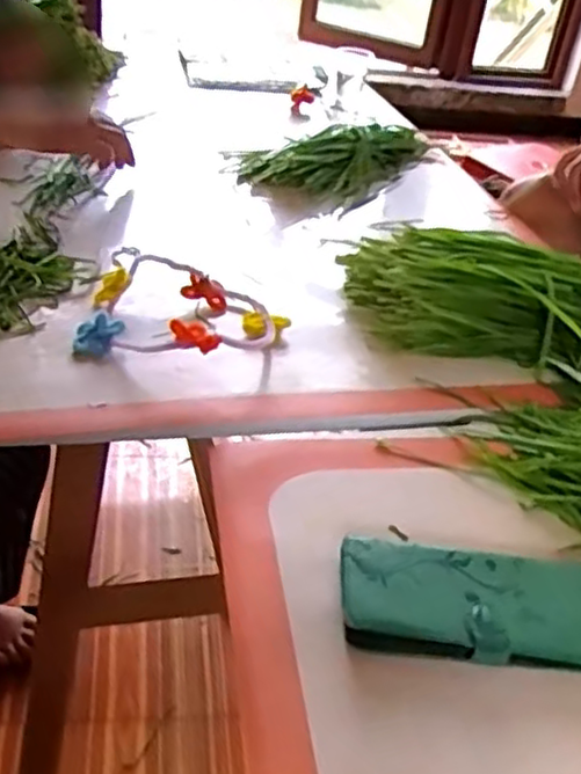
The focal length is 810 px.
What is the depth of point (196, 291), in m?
0.708
